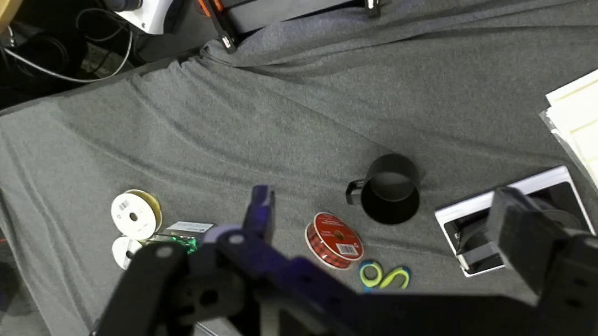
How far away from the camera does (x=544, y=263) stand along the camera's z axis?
0.410ft

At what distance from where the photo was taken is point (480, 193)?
2.043 feet

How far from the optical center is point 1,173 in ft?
2.961

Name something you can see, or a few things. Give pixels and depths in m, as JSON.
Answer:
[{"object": "black cup", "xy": [393, 167], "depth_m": 0.574}]

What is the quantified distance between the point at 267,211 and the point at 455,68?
527 millimetres

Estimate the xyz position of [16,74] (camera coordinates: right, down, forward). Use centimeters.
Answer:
(-65.6, -21.9, 95.7)

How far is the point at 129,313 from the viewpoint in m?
0.087

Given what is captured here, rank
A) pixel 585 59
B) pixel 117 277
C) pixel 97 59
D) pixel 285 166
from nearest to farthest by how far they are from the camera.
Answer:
pixel 585 59, pixel 285 166, pixel 117 277, pixel 97 59

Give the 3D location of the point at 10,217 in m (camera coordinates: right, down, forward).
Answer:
(-0.658, 0.112, 0.946)

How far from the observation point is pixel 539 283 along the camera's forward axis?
12.9 cm

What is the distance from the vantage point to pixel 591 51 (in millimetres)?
527

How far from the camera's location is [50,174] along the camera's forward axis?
0.859 meters

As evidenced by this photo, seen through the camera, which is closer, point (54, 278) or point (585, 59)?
point (585, 59)

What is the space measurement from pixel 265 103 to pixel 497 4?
0.371 meters

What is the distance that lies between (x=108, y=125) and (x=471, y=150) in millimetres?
650

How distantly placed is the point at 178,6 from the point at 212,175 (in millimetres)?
295

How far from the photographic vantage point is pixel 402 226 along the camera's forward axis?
67.8 centimetres

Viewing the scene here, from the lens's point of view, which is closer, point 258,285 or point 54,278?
point 258,285
